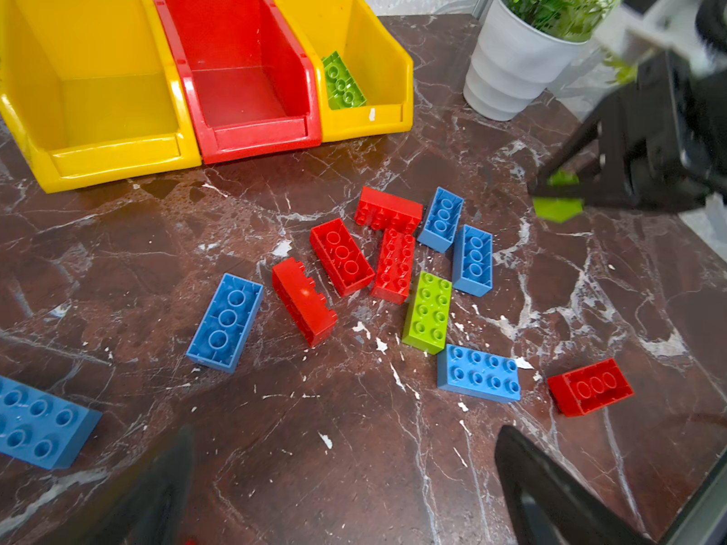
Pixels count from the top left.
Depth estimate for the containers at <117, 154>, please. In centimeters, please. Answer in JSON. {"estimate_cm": 23.9}
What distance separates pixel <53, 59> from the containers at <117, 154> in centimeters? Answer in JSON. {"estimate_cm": 16.2}
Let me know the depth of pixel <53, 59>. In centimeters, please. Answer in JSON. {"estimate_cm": 28.6}
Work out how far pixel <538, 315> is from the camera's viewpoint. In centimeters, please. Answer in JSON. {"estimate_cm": 33.0}
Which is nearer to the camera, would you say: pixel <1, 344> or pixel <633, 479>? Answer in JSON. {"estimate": "pixel <1, 344>"}
